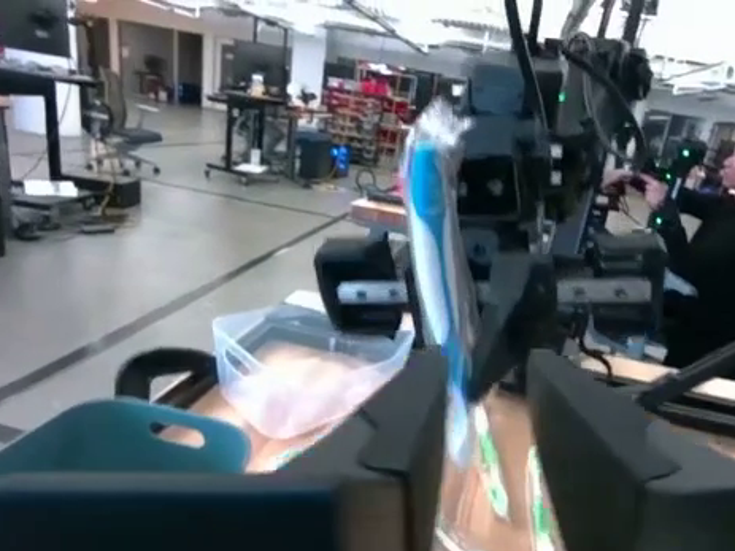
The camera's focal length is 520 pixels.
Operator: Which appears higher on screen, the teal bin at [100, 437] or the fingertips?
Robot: The fingertips
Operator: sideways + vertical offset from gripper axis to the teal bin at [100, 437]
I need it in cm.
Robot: Left: 27.6 centimetres, down: 18.6 centimetres
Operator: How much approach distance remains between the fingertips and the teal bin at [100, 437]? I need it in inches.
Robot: 9.2 inches
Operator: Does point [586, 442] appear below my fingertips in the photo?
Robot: Yes
